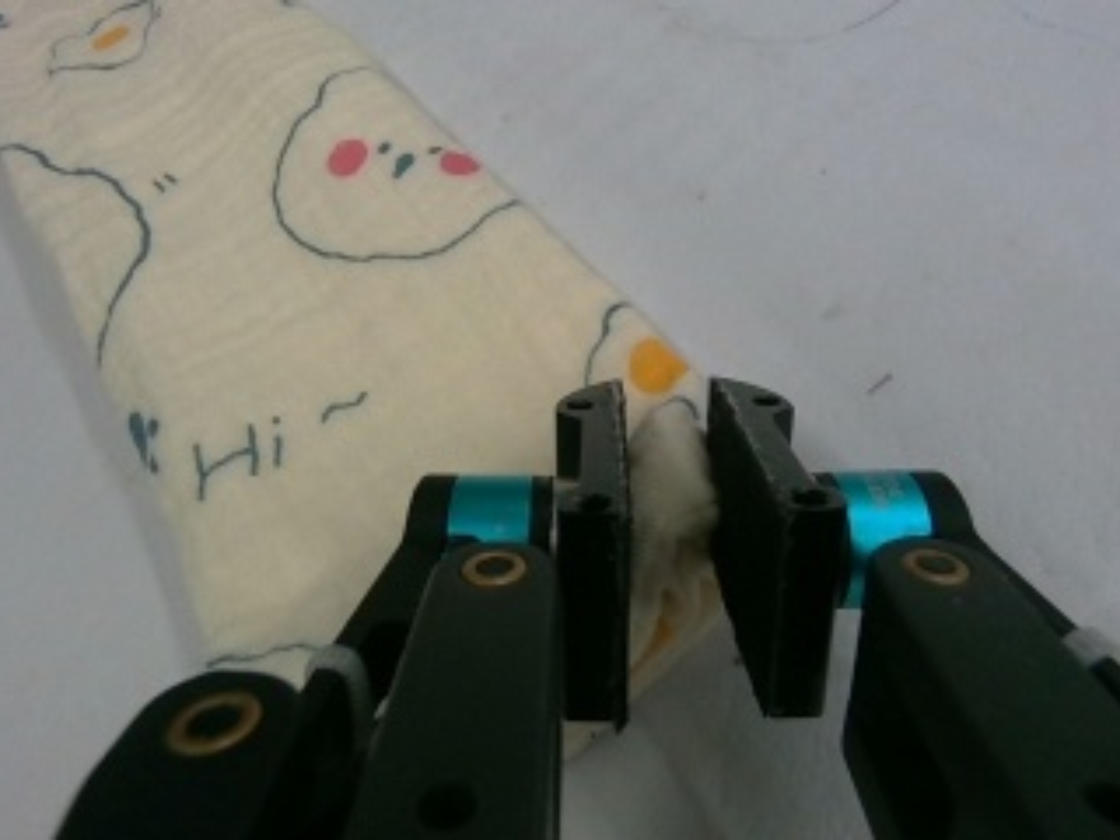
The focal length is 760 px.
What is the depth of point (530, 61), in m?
0.169
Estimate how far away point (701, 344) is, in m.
0.125
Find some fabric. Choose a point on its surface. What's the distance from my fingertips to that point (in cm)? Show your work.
Where the fingertips would meet: pixel (647, 463), depth ≈ 11.2 cm
Fabric: pixel (344, 316), depth ≈ 12.3 cm
Forward = object depth - fingertip depth = 12.3 - 11.2 = 1.1 cm
Right of the fingertips ≈ -4.8 cm
Down from the fingertips ≈ -2.3 cm
Straight-line distance = √(forward² + right² + down²) = √(1.1² + (-4.8)² + (-2.3)²) = 5.4 cm
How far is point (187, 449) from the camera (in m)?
0.115
